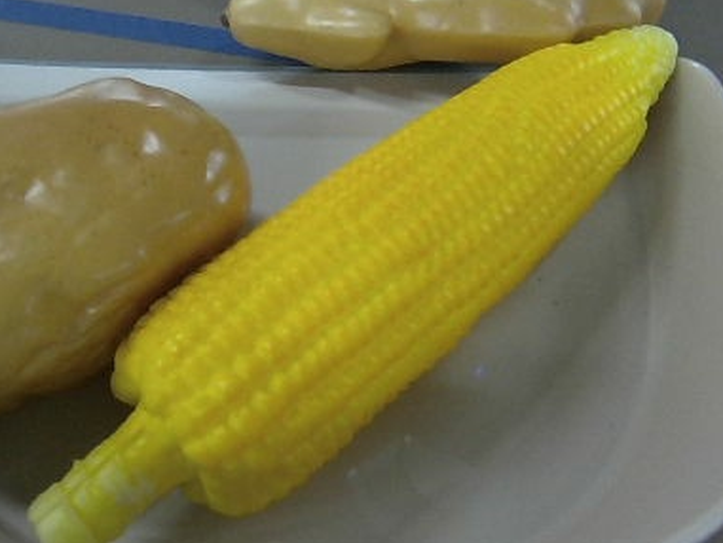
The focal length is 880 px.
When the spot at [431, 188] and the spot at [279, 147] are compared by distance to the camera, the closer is the spot at [431, 188].
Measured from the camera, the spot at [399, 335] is 19 cm away.
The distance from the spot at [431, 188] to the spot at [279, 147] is 7 cm.
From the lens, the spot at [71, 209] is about 18 cm away.
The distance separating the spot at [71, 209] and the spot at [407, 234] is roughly 7 cm.
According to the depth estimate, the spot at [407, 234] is 19 cm from the camera.
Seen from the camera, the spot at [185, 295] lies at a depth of 18 cm.
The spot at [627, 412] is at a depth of 23 cm.
